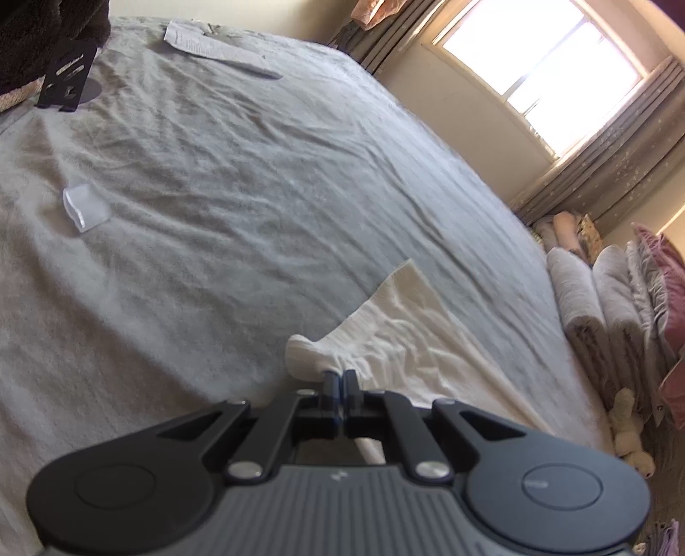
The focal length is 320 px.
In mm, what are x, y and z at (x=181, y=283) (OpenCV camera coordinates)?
(-101, -11, 189)

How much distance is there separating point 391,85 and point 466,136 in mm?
714

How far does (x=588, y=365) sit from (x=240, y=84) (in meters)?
1.127

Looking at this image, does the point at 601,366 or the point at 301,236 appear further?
the point at 601,366

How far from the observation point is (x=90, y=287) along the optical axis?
144mm

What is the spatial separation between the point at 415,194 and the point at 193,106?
408mm

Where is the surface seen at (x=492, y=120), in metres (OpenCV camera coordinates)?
(1.170, -1.373, 1.950)

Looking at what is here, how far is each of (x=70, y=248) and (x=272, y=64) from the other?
721 mm

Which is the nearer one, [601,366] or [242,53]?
[242,53]

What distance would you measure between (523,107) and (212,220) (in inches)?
106.48

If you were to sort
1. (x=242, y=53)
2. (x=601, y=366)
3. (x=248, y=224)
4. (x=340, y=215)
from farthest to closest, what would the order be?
1. (x=601, y=366)
2. (x=242, y=53)
3. (x=340, y=215)
4. (x=248, y=224)

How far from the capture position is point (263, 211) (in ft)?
0.920

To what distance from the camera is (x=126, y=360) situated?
0.457 ft

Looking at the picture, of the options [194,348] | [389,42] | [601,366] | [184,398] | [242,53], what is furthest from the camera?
[389,42]

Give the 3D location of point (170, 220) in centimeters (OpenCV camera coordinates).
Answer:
(-12.8, -6.2, 21.6)

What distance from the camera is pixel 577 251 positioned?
1.507m

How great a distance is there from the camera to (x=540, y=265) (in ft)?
3.507

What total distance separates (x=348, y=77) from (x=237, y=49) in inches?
25.24

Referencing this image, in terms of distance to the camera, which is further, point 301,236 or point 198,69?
point 198,69

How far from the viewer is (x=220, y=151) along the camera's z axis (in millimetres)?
299

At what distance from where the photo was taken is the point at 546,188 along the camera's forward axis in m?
1.900

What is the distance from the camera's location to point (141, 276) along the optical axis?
0.172m

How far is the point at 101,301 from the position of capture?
0.476ft
